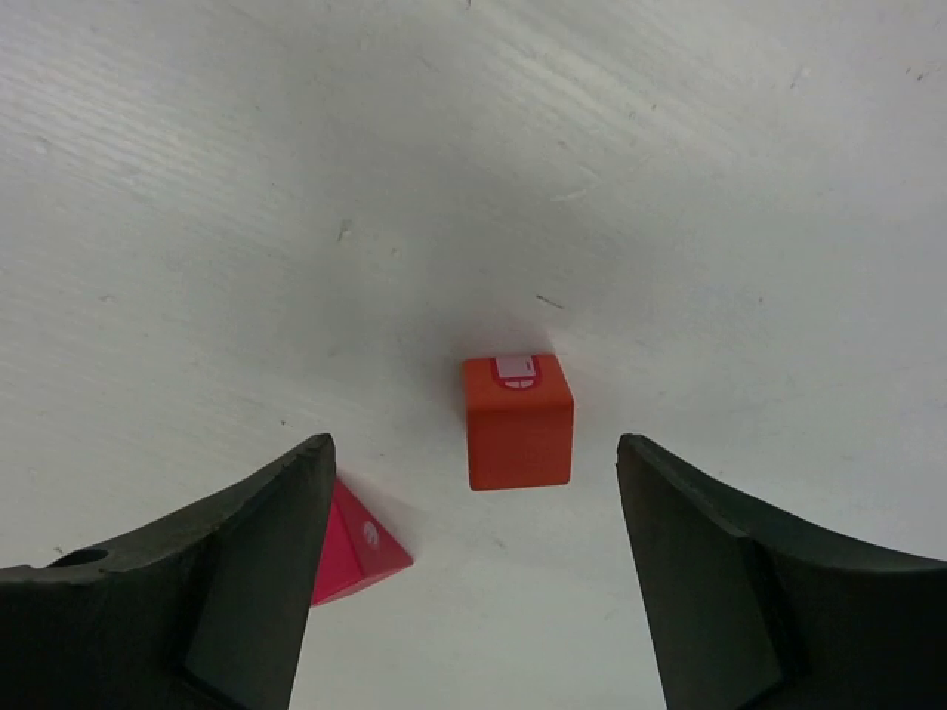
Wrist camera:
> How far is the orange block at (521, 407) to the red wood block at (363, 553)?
7.6 centimeters
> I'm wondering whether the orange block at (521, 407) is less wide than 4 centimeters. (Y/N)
Y
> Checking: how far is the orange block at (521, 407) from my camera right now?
15.7 centimeters
